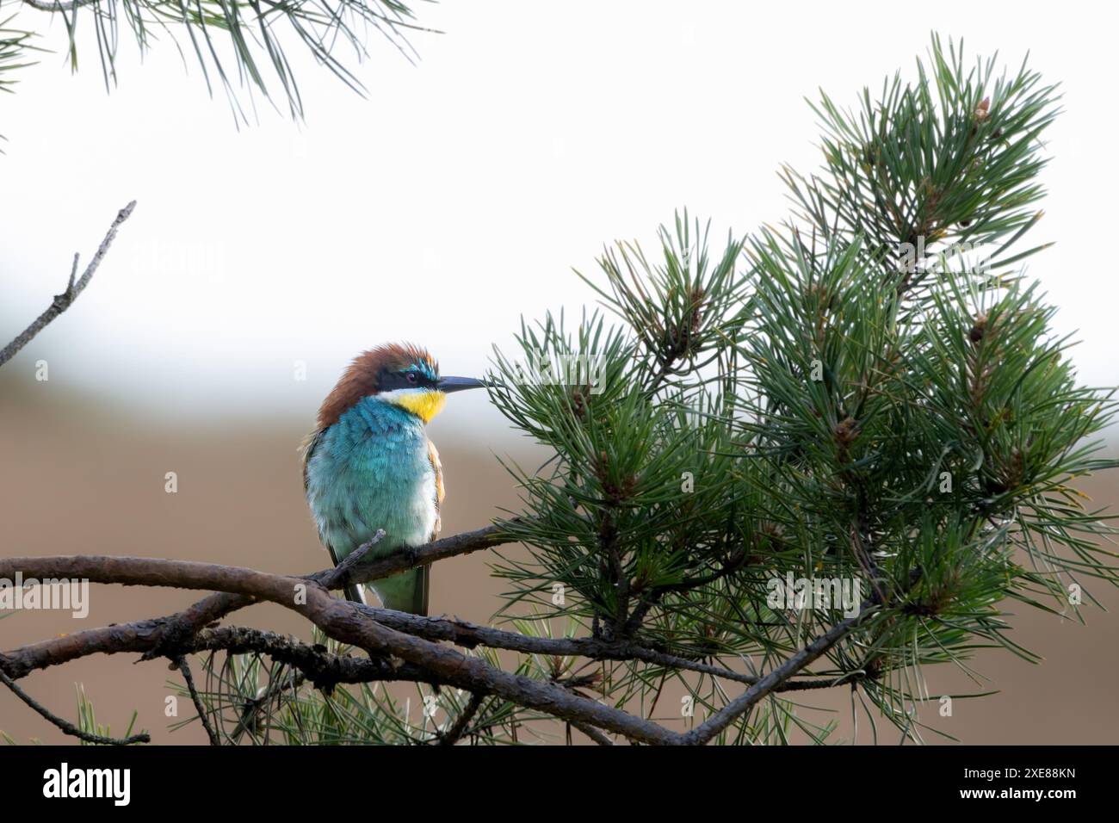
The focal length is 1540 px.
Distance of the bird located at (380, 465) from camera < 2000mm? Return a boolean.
true

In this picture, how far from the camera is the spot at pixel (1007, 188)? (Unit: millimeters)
~625mm

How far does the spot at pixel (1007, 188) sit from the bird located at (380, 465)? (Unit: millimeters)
~459mm

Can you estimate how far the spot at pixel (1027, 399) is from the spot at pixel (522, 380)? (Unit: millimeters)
~192mm

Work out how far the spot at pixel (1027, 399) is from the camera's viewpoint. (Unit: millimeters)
~567mm

